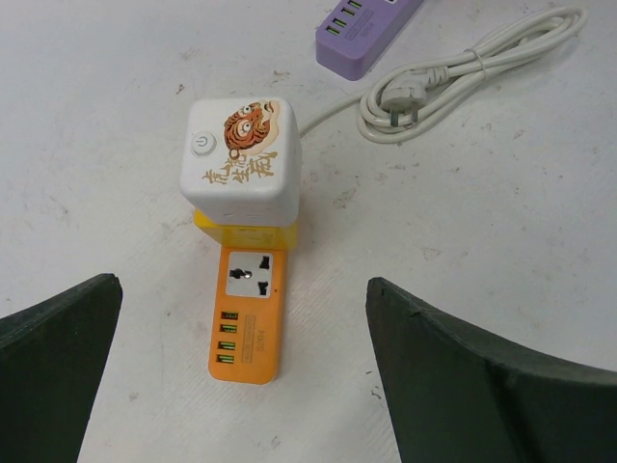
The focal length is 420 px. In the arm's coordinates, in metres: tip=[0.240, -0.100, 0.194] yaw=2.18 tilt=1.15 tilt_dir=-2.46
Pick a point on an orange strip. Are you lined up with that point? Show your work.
Orange strip: pixel (245, 338)
Going straight down, the gripper lands at: (291, 318)
Offset right in the image ~ -0.031 m
Offset up in the image ~ -0.015 m
Image right, in the arm's axes = (cos(yaw), sin(yaw)) = (cos(2.18), sin(2.18)) = (-0.572, 0.820)
Image up, in the arm's axes = (-sin(yaw), cos(yaw)) = (-0.820, -0.572)
Move = offset right * image right + offset up * image up = -0.031 * (-0.572, 0.820) + (-0.015) * (-0.820, -0.572) = (0.030, -0.017) m
Target = tip + move = (0.240, -0.100) + (0.030, -0.017) = (0.270, -0.117) m
Distance to move = sqrt(0.030**2 + (-0.017)**2) = 0.034 m
Lined up (within 0.02 m)? 0.034 >= 0.02, so no
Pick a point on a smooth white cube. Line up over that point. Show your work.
Smooth white cube: pixel (240, 164)
Going straight down, the gripper lands at: (291, 318)
Offset right in the image ~ -0.010 m
Offset up in the image ~ 0.066 m
Image right, in the arm's axes = (cos(yaw), sin(yaw)) = (cos(2.18), sin(2.18)) = (-0.572, 0.820)
Image up, in the arm's axes = (-sin(yaw), cos(yaw)) = (-0.820, -0.572)
Move = offset right * image right + offset up * image up = -0.010 * (-0.572, 0.820) + 0.066 * (-0.820, -0.572) = (-0.048, -0.046) m
Target = tip + move = (0.240, -0.100) + (-0.048, -0.046) = (0.192, -0.146) m
Distance to move = sqrt((-0.048)**2 + (-0.046)**2) = 0.066 m
Lined up already (within 0.02 m)? 0.066 >= 0.02, so no
